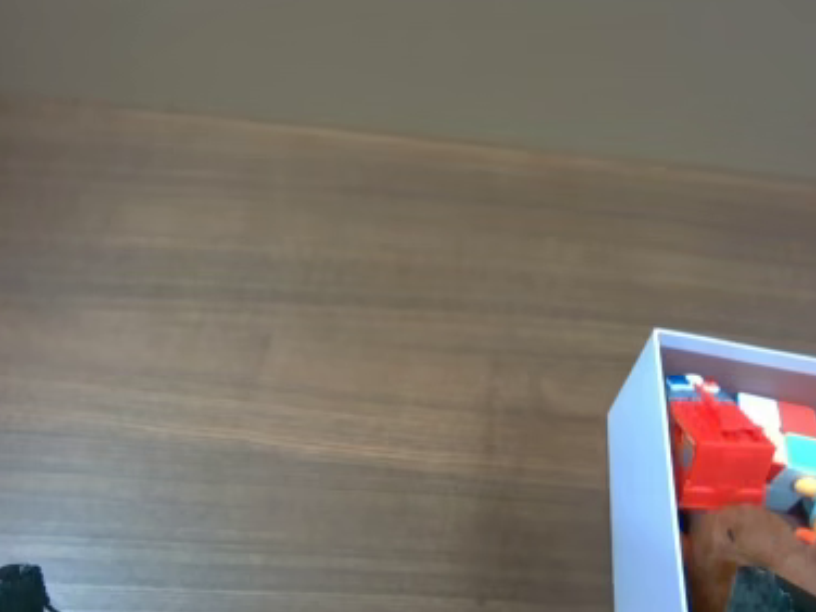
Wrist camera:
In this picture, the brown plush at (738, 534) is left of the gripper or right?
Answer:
From the hand's current position, the brown plush at (738, 534) is to the right.
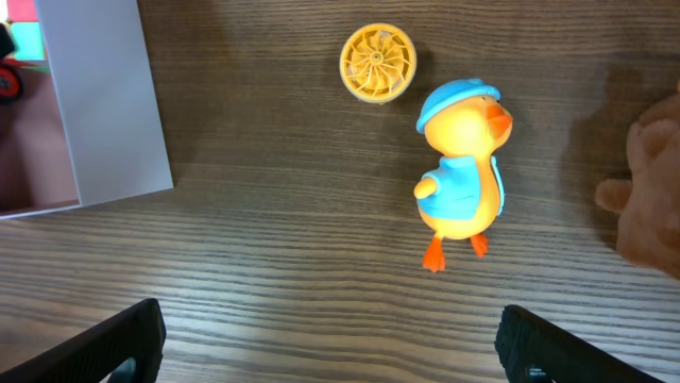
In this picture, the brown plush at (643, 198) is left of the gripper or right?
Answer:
From the hand's current position, the brown plush at (643, 198) is to the right.
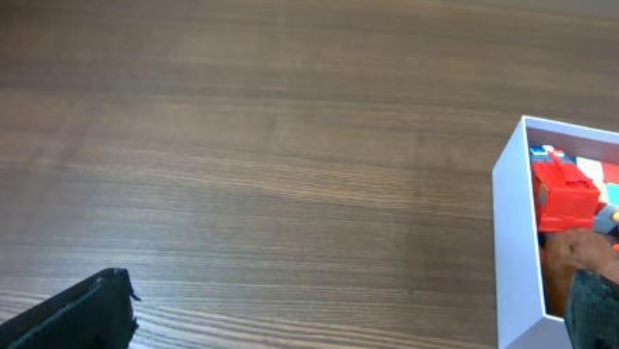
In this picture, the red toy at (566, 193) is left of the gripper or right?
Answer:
From the hand's current position, the red toy at (566, 193) is to the right.
